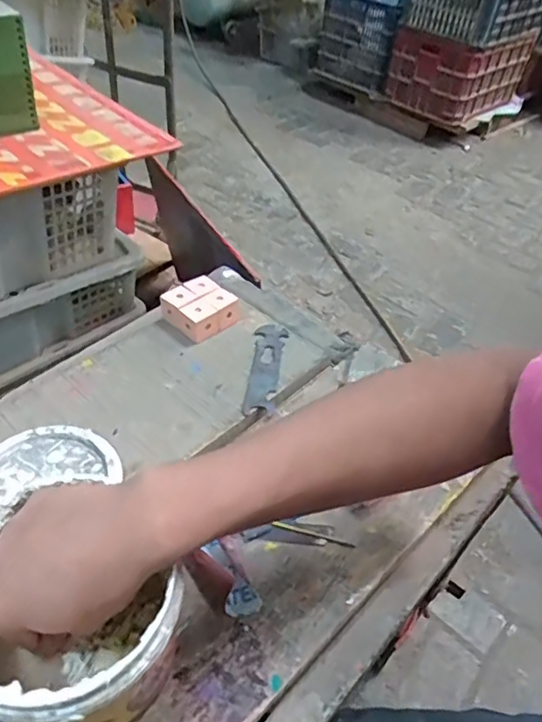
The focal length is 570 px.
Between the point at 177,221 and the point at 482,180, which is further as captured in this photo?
the point at 482,180

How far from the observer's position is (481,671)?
101.0 centimetres

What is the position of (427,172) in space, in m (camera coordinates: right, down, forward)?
(0.717, -0.863, 2.603)

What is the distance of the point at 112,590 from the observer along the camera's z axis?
0.280 meters

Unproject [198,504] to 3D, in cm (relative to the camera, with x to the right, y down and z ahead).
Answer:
(-3.8, 7.4, 28.9)

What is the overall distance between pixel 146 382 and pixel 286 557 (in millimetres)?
232

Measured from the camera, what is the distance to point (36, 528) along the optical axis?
298 mm

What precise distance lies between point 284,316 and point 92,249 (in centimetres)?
30.0

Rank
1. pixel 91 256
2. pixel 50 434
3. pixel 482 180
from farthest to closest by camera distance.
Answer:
pixel 482 180 → pixel 91 256 → pixel 50 434

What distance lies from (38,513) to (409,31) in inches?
110.70

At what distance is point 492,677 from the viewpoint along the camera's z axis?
1010 millimetres

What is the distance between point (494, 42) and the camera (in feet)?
7.966

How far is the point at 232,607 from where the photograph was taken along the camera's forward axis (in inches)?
16.26

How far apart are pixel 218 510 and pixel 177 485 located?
25mm

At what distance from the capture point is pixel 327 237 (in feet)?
6.707

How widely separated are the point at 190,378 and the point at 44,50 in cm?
103.0

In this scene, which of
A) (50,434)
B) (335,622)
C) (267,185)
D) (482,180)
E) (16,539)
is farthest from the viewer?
(482,180)

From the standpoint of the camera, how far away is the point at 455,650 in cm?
102.7

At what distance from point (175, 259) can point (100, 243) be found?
15.19 inches

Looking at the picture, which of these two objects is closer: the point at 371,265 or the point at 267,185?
the point at 371,265

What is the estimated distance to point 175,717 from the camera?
36.2 cm

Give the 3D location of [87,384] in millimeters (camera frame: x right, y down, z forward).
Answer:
(-185, 24, 568)

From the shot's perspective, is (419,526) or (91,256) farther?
(91,256)
